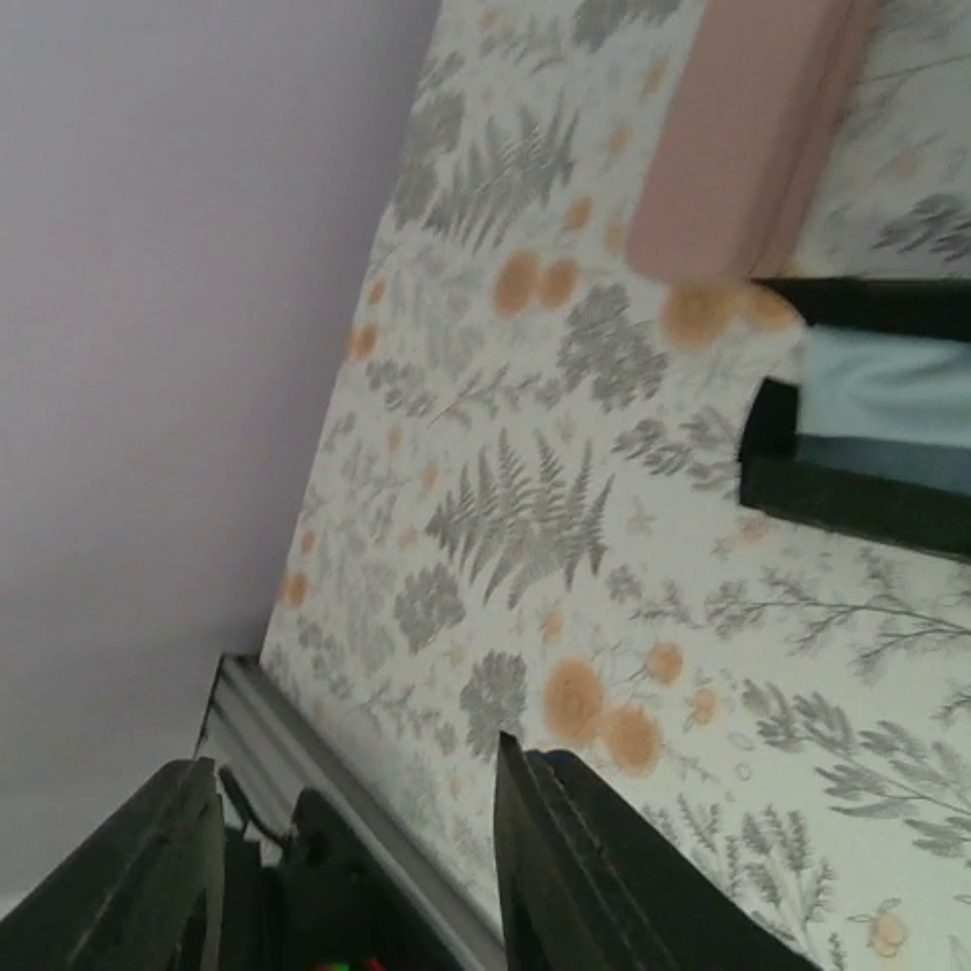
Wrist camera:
[request] Would nudging the camera leftward bring the light-blue cloth at (893, 389) closer to the middle of the view?
[reply] no
[request] Moving the light-blue cloth at (893, 389) the greatest distance sideways to touch a side border, which border, right or left, would it touch?
[reply] left
[request] Say the pink case at (779, 49) is blown leftward. Does it drift toward the middle or the edge of the image?
[reply] the middle
